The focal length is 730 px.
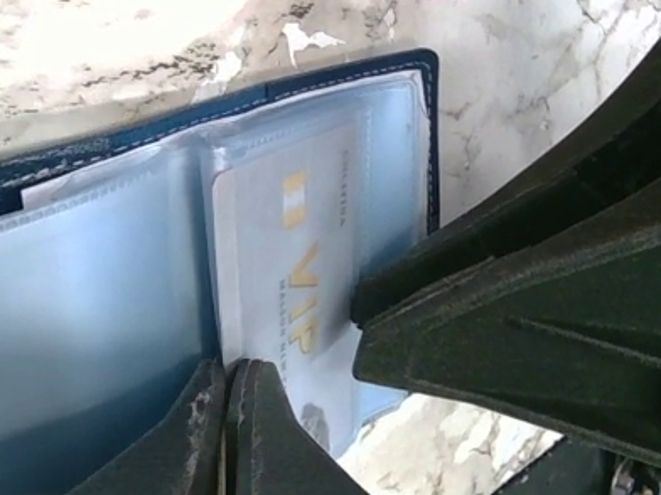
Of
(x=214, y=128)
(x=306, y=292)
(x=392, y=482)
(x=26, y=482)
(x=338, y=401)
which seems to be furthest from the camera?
(x=392, y=482)

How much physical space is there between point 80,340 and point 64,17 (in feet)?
0.182

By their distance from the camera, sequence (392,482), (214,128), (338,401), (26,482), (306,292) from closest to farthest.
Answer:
(26,482), (214,128), (306,292), (338,401), (392,482)

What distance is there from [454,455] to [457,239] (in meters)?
0.124

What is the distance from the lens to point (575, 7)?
26.7 cm

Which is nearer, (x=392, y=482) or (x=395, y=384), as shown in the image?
(x=395, y=384)

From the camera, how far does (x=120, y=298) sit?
13.1 centimetres

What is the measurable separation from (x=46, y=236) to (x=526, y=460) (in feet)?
0.870

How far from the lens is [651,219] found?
0.468ft

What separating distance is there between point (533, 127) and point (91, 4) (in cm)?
17.7

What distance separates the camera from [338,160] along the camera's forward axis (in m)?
0.167

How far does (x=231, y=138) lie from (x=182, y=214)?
0.060 ft

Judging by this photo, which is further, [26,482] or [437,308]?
[437,308]

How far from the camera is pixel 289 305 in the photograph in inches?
6.42

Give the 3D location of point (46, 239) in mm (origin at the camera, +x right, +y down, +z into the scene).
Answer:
(-47, -1, 118)

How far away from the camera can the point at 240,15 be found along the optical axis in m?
0.150

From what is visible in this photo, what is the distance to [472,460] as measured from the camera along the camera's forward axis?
0.930 ft

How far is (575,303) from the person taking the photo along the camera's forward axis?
15.8 cm

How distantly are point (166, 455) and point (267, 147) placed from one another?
7.5cm

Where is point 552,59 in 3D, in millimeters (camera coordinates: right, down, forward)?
(76, -65, 262)

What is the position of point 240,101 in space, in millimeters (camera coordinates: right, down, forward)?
(-19, -30, 153)

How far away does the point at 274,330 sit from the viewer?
0.160 m
